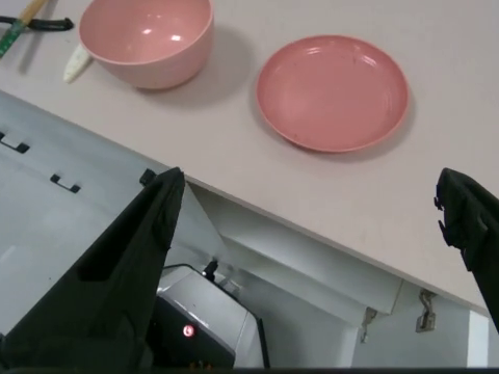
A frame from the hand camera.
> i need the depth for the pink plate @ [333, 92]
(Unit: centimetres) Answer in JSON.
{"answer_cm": 39.2}
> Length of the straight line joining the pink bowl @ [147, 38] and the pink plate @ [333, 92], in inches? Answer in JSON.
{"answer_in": 9.4}
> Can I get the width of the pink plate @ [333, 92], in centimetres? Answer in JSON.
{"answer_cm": 16.4}
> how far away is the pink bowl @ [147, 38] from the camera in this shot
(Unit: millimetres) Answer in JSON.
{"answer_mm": 419}
